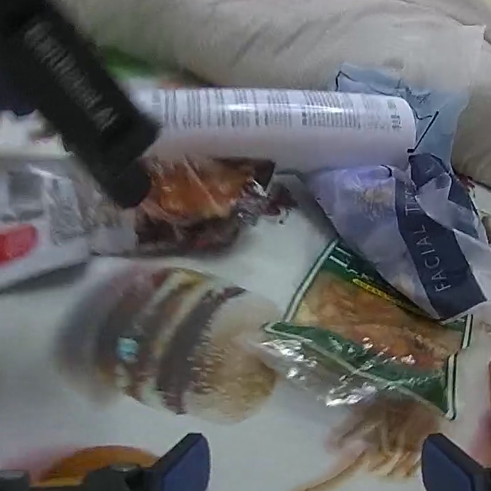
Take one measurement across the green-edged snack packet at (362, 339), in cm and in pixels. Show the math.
Real size: about 9.7 cm
Edges: (293, 299), (455, 394)
Apparent size = sqrt((455 - 293)^2 + (394 - 299)^2) = 188 px
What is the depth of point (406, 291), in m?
0.29
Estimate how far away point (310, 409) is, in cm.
22.4
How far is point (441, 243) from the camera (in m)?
0.29
